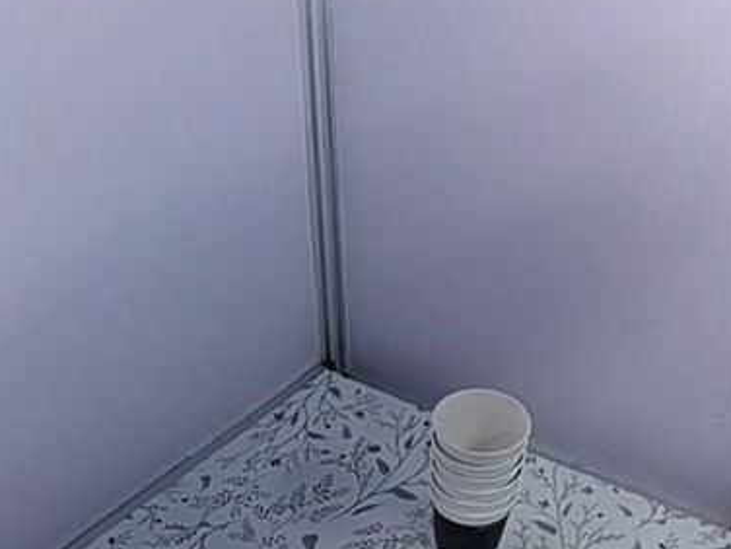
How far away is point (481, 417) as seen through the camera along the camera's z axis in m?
0.593

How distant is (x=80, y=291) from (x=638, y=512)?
0.675m

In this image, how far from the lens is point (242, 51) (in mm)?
751

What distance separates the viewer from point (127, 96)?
2.095 ft

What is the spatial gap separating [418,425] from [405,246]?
0.239 metres

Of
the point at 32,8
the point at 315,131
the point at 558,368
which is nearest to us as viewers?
the point at 32,8

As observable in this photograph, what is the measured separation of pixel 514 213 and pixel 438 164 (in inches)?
4.43

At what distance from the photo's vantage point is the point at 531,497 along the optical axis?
0.736m

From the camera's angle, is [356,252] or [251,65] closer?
[251,65]

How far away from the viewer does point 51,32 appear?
0.549 metres

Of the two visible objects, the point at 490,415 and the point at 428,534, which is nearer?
the point at 490,415

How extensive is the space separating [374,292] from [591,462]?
1.267 feet

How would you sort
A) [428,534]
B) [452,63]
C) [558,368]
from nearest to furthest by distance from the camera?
[428,534], [452,63], [558,368]

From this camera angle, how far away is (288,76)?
82.7 cm

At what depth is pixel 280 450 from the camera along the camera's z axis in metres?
0.821

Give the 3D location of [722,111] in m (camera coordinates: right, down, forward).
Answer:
(0.356, -0.168, 0.588)

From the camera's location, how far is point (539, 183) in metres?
0.741

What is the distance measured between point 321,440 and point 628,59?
0.588m

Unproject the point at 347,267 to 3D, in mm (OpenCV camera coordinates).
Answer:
(-27, -10, 965)

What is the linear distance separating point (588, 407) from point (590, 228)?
237mm

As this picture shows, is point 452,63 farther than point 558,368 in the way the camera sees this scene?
No

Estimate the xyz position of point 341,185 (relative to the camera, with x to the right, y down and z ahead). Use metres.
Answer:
(-0.033, -0.123, 0.916)

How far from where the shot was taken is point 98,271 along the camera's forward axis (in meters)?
0.654
